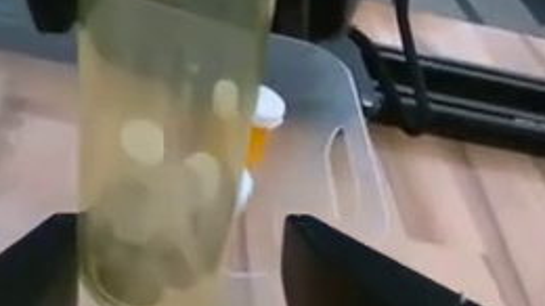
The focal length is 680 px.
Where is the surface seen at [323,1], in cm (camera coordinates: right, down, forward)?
(0.5, -1.6, 7.3)

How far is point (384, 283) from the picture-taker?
0.276 feet

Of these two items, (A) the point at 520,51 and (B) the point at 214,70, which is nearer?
(B) the point at 214,70

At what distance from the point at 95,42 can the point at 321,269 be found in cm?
4.3

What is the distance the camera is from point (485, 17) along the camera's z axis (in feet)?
9.657

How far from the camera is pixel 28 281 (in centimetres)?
7.6

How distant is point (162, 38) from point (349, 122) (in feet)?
0.816

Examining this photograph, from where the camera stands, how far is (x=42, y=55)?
377mm

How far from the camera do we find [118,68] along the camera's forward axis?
0.238 ft

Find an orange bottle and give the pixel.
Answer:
[263, 120]

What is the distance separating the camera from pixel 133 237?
8.5cm

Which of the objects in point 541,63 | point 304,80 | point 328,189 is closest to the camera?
point 328,189

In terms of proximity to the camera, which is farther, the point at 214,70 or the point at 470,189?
the point at 470,189

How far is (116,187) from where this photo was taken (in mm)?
81

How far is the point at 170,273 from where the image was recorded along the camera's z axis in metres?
0.090

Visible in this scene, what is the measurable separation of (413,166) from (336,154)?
0.138 meters

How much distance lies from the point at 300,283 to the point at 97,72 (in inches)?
1.77

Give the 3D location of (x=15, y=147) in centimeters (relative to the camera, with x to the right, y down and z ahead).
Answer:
(-13.1, -0.2, 33.2)
